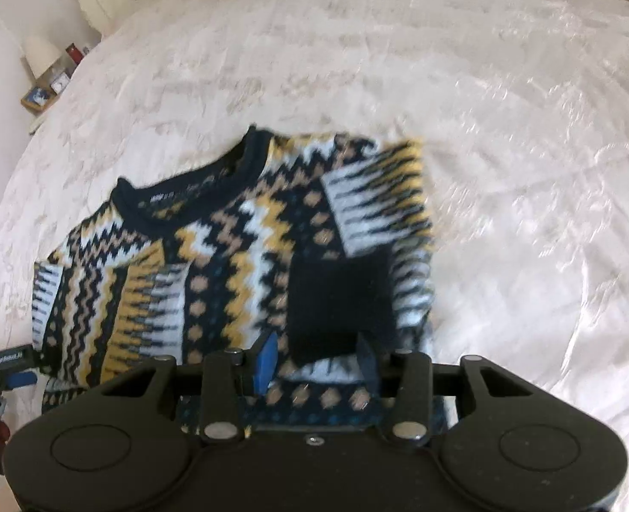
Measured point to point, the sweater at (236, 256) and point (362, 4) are 18 inches apart.
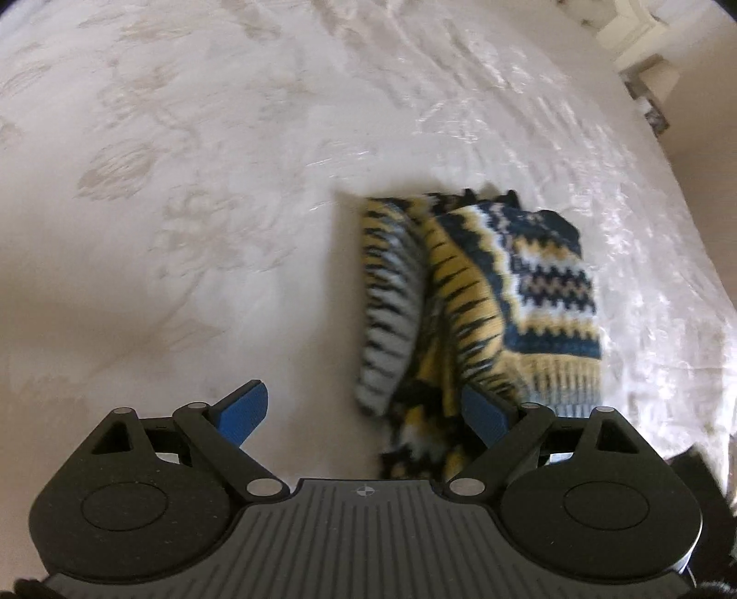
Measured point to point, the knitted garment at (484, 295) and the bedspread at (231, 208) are 7 inches apart.
